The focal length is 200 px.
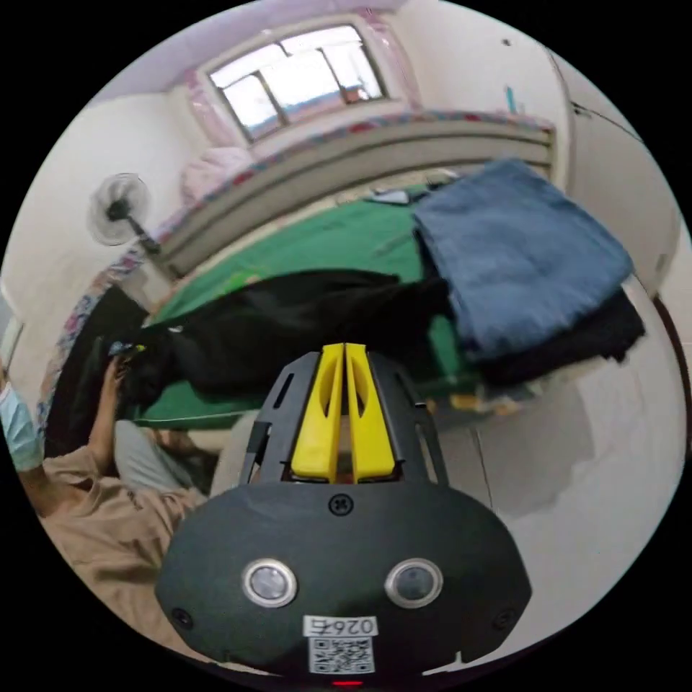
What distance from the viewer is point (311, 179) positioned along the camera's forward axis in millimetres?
1244

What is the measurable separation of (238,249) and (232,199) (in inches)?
29.75

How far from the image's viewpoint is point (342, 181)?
4.238ft

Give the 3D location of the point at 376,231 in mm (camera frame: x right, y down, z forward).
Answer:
(98, -402, 605)

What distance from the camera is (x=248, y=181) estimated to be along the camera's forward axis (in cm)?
114.4

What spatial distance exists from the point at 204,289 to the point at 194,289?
0.164 m

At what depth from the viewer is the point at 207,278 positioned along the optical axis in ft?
3.117

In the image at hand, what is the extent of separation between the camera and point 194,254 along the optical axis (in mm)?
1555

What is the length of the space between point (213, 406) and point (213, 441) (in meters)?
0.086

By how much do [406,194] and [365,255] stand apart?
43.9cm

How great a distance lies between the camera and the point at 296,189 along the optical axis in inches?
51.08

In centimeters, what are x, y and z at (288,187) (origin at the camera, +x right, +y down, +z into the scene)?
(-47.1, -131.1, 127.5)

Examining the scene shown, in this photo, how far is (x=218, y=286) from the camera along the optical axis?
831 mm

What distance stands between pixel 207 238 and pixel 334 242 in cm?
166.4

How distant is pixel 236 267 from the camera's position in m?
0.857

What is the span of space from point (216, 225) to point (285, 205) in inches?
26.07

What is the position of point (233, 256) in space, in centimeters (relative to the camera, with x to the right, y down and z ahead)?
(-62.5, -51.9, 94.3)

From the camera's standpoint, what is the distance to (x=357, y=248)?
58.0 centimetres
